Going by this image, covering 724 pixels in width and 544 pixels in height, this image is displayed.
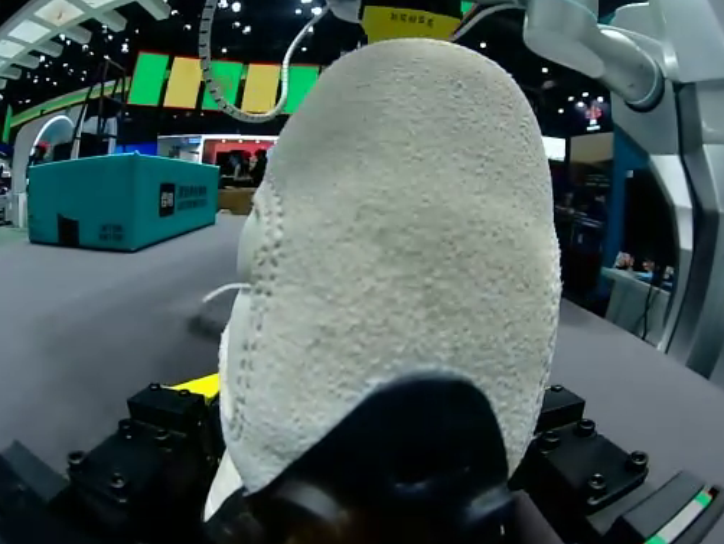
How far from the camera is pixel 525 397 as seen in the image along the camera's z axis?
1.98 inches

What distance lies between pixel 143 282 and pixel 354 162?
0.991ft

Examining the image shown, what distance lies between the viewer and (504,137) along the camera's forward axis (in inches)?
2.13

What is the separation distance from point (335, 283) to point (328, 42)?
18.636 ft

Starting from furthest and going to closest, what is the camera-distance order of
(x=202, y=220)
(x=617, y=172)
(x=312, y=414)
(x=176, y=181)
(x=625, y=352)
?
(x=617, y=172) > (x=202, y=220) > (x=176, y=181) > (x=625, y=352) > (x=312, y=414)

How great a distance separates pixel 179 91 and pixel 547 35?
18.881ft

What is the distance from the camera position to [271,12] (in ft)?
11.743

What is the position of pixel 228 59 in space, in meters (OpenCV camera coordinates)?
(-2.302, -3.581, 3.905)

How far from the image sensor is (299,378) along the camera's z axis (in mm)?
49

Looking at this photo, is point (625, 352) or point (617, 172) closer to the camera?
point (625, 352)

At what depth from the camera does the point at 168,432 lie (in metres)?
0.056

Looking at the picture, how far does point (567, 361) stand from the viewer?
0.190 m

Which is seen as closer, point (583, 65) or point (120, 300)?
point (120, 300)

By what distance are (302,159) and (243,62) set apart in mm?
5634

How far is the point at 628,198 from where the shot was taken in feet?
2.892

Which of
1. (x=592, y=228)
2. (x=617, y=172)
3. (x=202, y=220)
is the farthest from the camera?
(x=592, y=228)

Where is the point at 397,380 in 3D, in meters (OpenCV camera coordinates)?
(0.006, 0.018, 0.048)

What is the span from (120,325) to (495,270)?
0.768ft

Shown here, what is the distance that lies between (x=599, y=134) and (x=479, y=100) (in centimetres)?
485.4

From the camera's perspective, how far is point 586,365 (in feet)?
0.592

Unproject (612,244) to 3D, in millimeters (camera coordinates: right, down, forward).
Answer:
(1837, -190, 1682)

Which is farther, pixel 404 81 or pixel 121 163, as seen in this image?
pixel 121 163

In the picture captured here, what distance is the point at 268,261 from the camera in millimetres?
52
